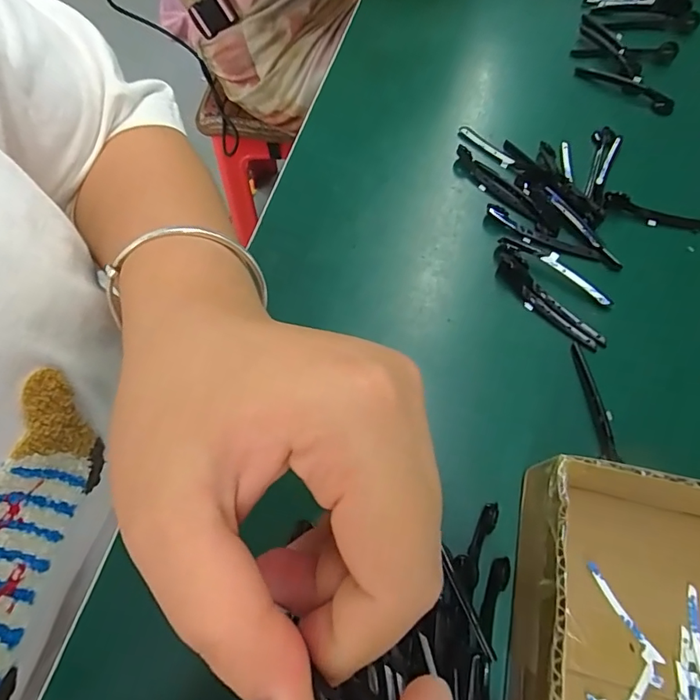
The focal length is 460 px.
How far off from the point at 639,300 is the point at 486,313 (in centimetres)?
11.2

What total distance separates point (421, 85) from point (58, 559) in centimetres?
37.8

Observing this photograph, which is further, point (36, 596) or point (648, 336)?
point (648, 336)

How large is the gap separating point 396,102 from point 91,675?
389 millimetres

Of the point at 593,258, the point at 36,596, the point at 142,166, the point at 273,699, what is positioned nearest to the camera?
the point at 273,699

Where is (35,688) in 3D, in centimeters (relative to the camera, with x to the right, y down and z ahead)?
(-14.8, 15.9, 22.7)

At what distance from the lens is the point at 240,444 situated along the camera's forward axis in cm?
10.5

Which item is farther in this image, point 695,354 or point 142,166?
point 695,354

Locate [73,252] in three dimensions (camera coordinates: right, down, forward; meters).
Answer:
(-0.122, -0.044, 0.204)

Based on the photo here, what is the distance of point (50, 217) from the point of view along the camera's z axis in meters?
0.191

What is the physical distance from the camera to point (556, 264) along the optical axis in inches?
10.72

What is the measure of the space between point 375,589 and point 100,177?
233 millimetres

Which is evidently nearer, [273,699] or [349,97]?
[273,699]

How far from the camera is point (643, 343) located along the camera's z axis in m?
0.314

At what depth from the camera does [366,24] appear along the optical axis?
386 millimetres

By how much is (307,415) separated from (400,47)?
0.393 metres

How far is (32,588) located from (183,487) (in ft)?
0.492

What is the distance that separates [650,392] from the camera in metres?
0.324

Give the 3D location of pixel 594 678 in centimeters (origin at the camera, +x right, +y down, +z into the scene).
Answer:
(10.4, 13.9, 20.4)

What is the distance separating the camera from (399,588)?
0.309 feet

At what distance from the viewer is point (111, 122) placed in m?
0.233

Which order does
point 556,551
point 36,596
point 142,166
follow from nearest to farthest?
point 556,551 < point 36,596 < point 142,166

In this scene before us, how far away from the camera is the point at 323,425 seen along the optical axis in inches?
3.81
